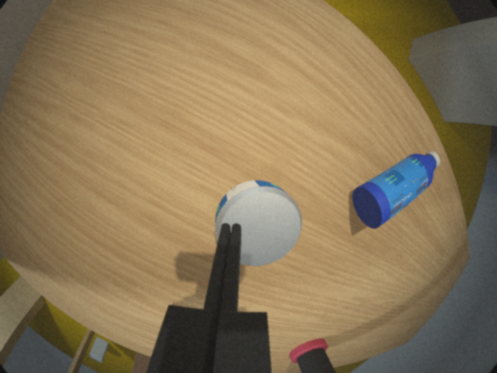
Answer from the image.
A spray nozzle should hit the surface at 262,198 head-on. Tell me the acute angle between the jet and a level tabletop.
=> roughly 90°
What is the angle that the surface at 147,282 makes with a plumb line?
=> roughly 90°
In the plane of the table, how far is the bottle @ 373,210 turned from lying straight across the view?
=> roughly 22°
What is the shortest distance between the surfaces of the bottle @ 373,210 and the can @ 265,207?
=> roughly 82 mm
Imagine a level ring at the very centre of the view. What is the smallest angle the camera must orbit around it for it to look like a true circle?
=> roughly 17°
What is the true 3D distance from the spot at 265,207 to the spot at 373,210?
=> roughly 127 mm
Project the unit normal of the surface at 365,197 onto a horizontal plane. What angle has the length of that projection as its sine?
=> roughly 90°
